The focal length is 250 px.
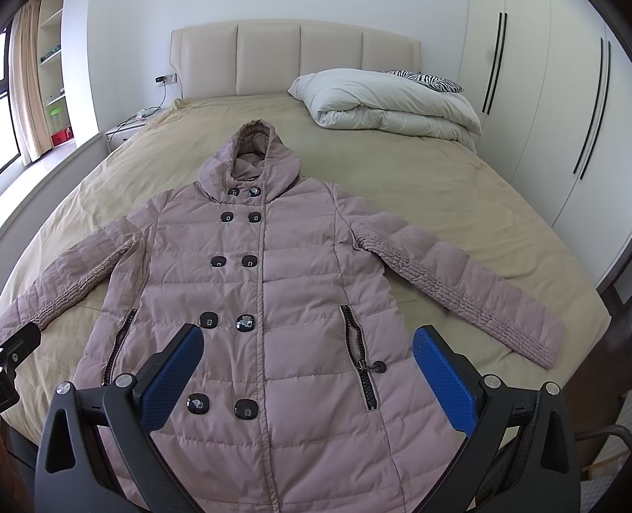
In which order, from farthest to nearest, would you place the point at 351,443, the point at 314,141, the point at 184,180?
the point at 314,141, the point at 184,180, the point at 351,443

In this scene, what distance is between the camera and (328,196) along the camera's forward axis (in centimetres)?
45.6

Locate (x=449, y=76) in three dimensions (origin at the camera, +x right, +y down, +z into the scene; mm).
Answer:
(1165, -1551, 1544)

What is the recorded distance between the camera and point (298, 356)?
246 mm

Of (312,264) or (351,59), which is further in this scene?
(351,59)

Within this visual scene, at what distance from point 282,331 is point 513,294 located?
0.411m

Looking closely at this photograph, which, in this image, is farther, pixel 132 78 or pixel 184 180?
pixel 132 78

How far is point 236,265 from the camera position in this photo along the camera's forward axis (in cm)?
33.4

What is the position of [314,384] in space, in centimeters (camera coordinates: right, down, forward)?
(0.0, 12.4, 22.5)

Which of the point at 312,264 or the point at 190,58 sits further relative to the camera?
the point at 190,58

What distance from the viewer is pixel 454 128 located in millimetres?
969

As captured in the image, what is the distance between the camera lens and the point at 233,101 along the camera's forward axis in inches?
51.91

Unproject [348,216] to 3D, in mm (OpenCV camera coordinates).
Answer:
(55, -67, 413)

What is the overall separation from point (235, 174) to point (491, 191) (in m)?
0.764

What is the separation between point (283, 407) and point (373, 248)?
0.801 ft

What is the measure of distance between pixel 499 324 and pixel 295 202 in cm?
40.7

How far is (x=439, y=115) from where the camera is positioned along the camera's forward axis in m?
0.917

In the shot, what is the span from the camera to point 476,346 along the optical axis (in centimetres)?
28.6

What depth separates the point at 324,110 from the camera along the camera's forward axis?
85.9 cm

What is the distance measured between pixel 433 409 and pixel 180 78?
2.039 meters

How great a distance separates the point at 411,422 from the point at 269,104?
1545 millimetres

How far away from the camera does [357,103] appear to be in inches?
32.93

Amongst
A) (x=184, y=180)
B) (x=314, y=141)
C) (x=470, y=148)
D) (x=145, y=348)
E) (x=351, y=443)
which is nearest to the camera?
(x=351, y=443)
